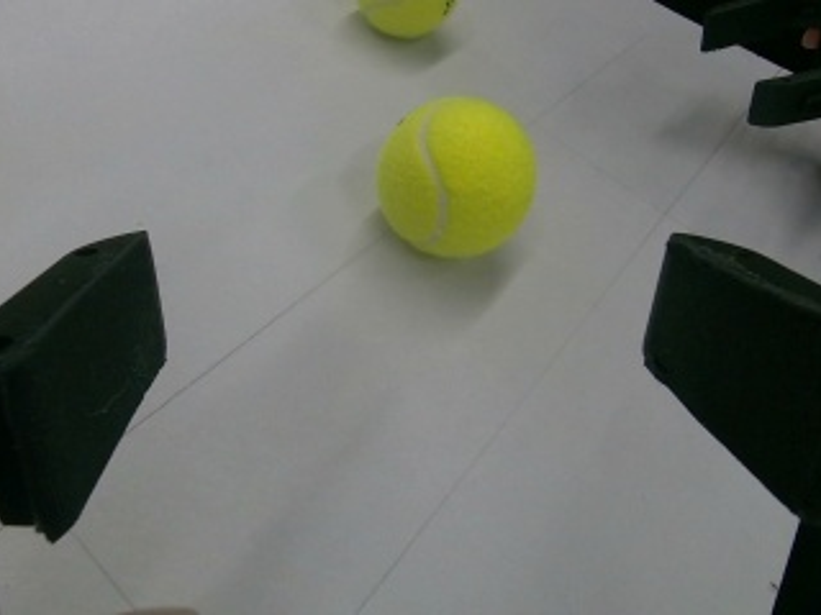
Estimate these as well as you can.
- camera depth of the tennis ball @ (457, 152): 21 cm.
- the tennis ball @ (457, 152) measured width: 6 cm.
